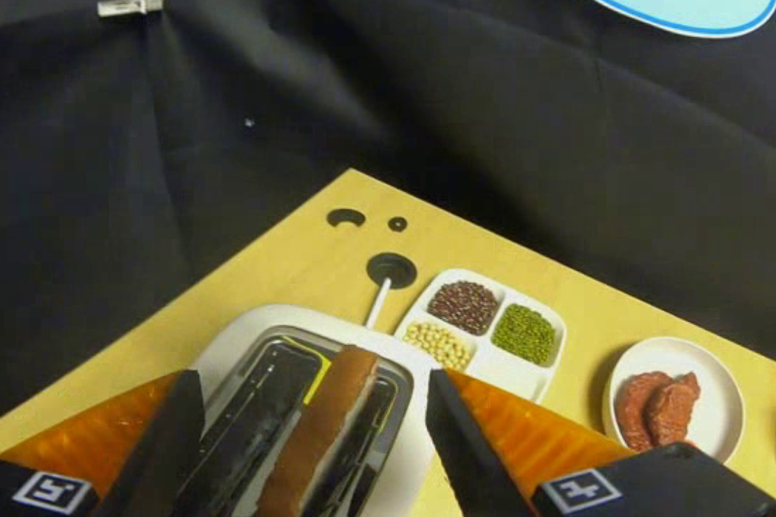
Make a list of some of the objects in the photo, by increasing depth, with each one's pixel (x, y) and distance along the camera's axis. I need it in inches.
- raw meat piece: [667, 413], 11.8 in
- raw meat piece: [633, 397], 13.0 in
- white divided dish: [489, 363], 14.7 in
- black ladle: [388, 270], 19.0 in

